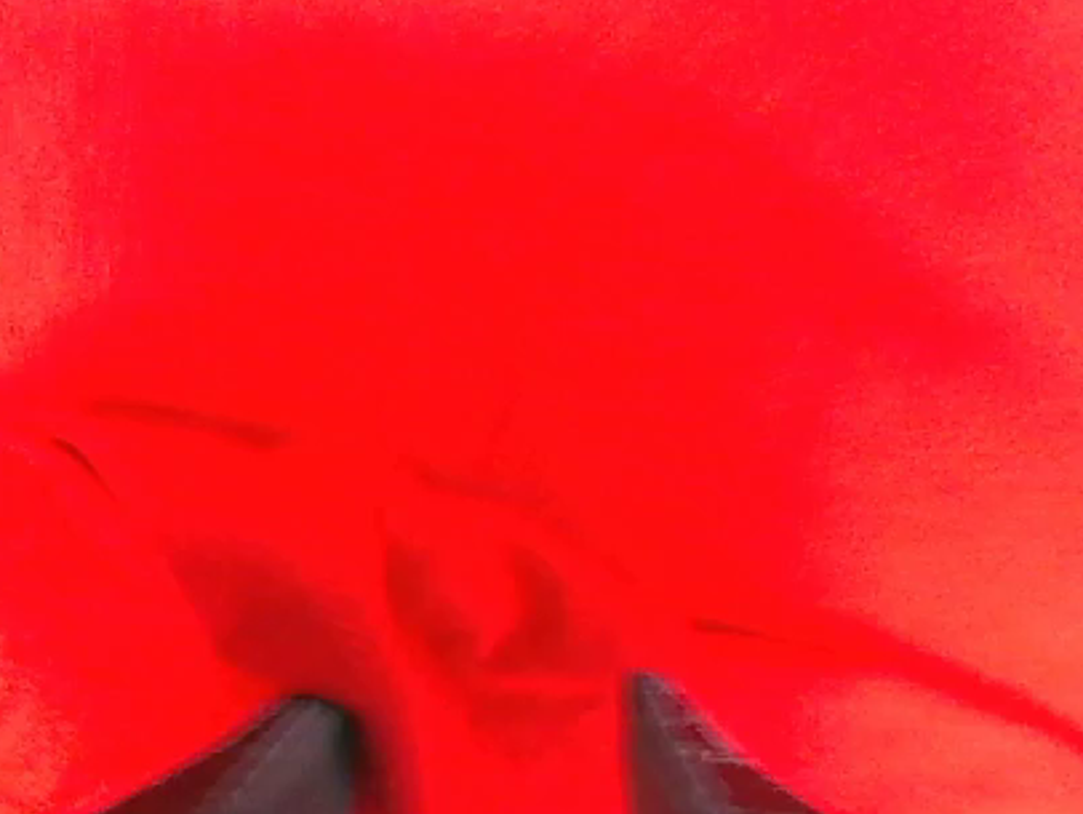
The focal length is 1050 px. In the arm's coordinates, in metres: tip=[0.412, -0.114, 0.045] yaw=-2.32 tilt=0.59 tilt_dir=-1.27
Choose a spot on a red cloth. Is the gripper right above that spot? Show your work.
Red cloth: at (846, 321)
Where the gripper would land: (449, 623)
Offset right in the image ≈ 0.071 m
Offset up in the image ≈ 0.046 m
Image right, in the arm's axes = (cos(yaw), sin(yaw)) = (cos(-2.32), sin(-2.32)) = (-0.681, -0.732)
Image up, in the arm's axes = (-sin(yaw), cos(yaw)) = (0.732, -0.681)
Move = offset right × image right + offset up × image up = 0.071 × (-0.681, -0.732) + 0.046 × (0.732, -0.681) = (-0.015, -0.083) m
Target = tip + move = (0.412, -0.114) + (-0.015, -0.083) = (0.397, -0.197) m
Length of the move = √((-0.015)² + (-0.083)²) = 0.084 m
Lined up (within 0.02 m)? 0.084 ≥ 0.02, so no
